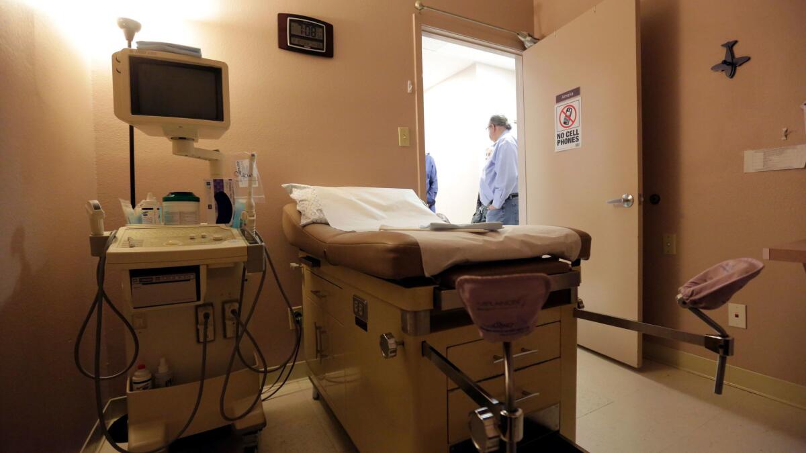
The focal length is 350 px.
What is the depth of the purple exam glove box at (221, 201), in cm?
120.4
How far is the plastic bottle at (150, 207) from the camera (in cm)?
111.6
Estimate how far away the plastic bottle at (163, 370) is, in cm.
106.7
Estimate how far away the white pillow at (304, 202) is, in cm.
138.2
